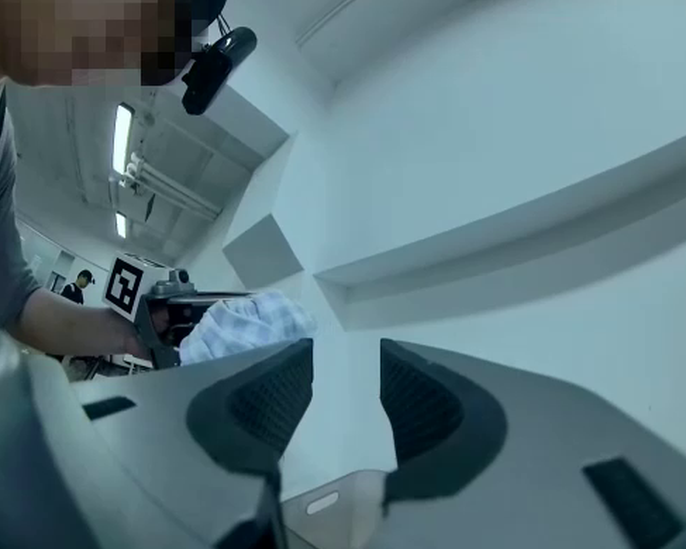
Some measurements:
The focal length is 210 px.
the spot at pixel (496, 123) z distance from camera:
379 millimeters.
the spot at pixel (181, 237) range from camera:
3396 millimeters.
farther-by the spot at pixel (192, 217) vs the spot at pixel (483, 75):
2452 millimeters.
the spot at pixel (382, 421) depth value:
536 millimeters.
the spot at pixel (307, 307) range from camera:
624 millimeters.
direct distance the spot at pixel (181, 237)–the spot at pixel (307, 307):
4105 millimeters.
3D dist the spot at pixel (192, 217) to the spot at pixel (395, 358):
3794 millimeters.
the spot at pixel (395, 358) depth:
89 millimeters.
